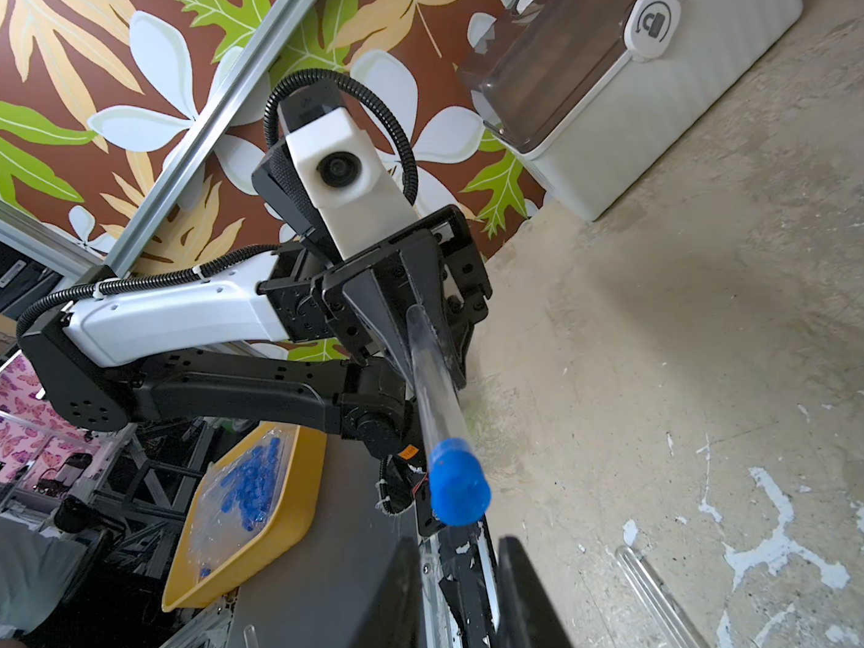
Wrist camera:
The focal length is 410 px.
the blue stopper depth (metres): 0.11
